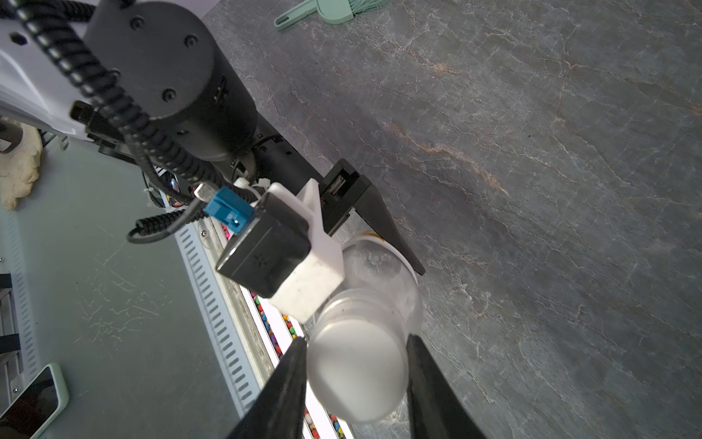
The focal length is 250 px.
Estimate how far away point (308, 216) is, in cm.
12.2
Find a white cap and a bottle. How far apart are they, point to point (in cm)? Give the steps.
White cap: at (357, 352), depth ~ 8.6 cm
Bottle: at (371, 313), depth ~ 9.0 cm
Gap in the image plane ~ 1.3 cm
Depth gap = 9.0 - 8.6 = 0.4 cm
Distance = sqrt(gap in the image plane**2 + depth gap**2) = sqrt(1.3**2 + 0.4**2) = 1.4 cm
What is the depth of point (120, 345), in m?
0.395
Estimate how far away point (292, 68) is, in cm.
40.7
